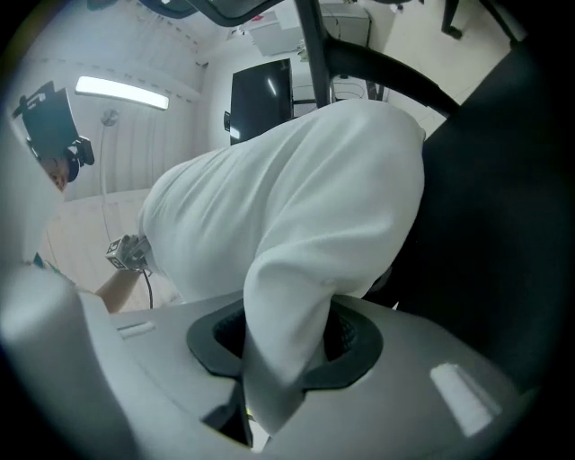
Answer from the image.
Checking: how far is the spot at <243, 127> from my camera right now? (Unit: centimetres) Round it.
Approximately 123 centimetres.
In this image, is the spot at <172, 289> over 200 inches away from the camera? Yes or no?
No.
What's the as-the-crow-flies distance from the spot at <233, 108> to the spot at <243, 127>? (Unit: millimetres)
About 307 millimetres.
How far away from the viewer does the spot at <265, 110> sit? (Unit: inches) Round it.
44 inches or so.
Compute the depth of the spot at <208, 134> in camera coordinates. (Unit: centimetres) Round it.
Approximately 178 centimetres.
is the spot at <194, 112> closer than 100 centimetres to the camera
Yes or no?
No.
